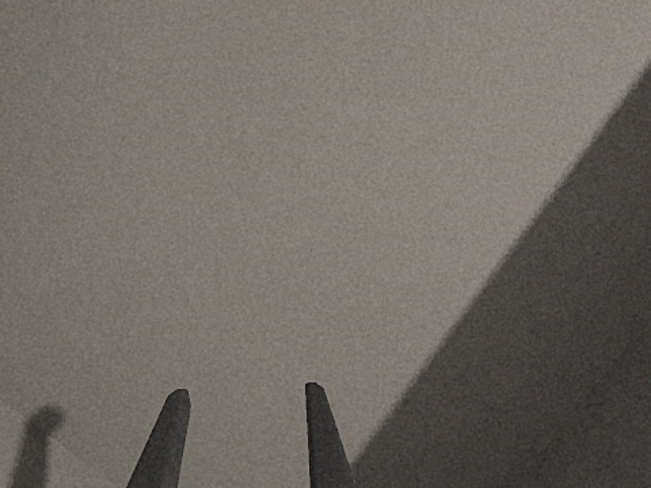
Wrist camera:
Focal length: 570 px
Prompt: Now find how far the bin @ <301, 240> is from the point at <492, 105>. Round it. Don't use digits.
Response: six centimetres

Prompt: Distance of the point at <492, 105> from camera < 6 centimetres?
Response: no

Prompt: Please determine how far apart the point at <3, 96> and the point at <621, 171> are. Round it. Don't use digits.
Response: seventeen centimetres

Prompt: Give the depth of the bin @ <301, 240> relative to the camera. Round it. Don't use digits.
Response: sixteen centimetres

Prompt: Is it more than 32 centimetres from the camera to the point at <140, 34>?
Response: no

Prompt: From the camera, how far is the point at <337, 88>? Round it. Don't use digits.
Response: fifteen centimetres

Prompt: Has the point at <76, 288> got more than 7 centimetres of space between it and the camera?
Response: yes

